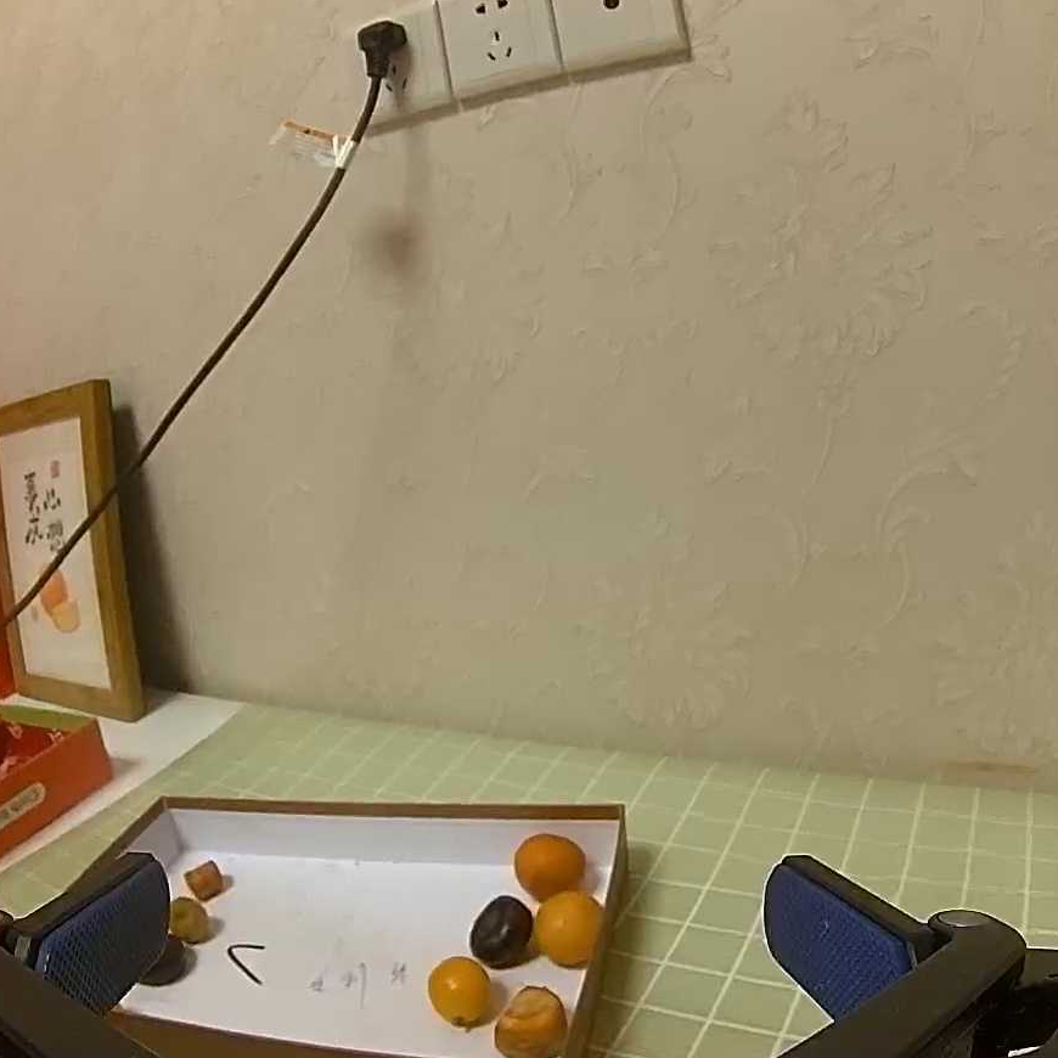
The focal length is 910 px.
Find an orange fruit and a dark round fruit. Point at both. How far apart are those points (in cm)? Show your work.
Orange fruit: at (568, 926), depth: about 45.2 cm
Dark round fruit: at (501, 936), depth: about 46.4 cm
Gap across the image: about 3.5 cm
Depth gap = 46.4 - 45.2 = 1.2 cm
Distance = sqrt(gap across the image^2 + depth gap^2) = sqrt(3.5^2 + 1.2^2) = 3.7 cm
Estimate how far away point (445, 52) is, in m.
0.56
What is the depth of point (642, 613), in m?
0.65
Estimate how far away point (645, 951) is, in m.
0.47
